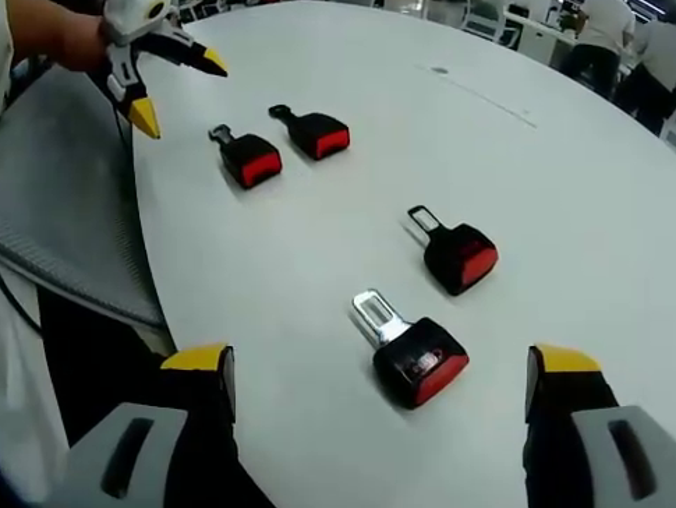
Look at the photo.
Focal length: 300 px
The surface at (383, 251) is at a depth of 249 mm.
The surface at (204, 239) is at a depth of 255 mm.
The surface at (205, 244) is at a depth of 251 mm.
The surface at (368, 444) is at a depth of 157 mm.
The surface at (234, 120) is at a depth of 389 mm.
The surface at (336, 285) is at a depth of 229 mm.
